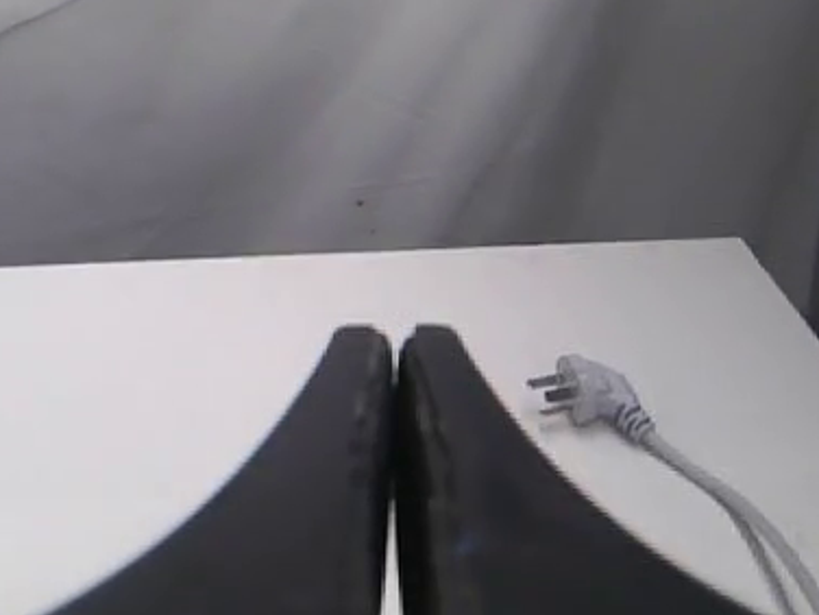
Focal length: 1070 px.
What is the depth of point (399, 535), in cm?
10.7
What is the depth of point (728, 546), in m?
0.495
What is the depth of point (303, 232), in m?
1.044
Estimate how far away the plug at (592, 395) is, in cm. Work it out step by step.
Real size ≈ 5.7 cm
Edges: (543, 377), (650, 417)
Size in pixels = sqrt((650 - 543)^2 + (417 - 377)^2) = 114 px
Depth = focal length * real size / size in pixels = 1070 * 5.7 / 114 = 53.5 cm
